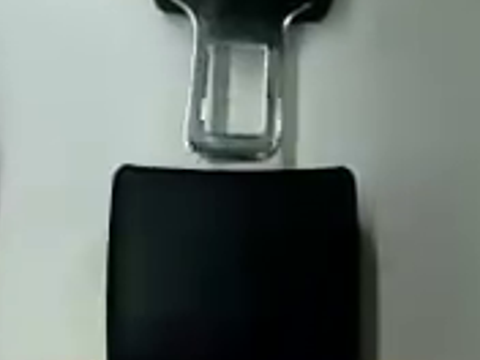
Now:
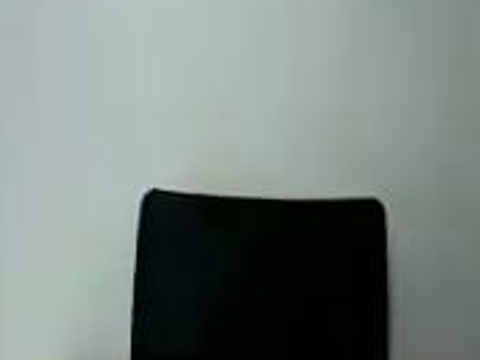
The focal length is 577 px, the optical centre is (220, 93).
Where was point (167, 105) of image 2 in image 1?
out of view
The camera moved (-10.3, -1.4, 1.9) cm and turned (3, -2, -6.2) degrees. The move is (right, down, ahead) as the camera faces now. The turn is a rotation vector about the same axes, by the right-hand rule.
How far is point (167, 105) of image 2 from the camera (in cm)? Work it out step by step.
Match in image 1: out of view, so can't triangulate
Depth ≈ 14.8 cm
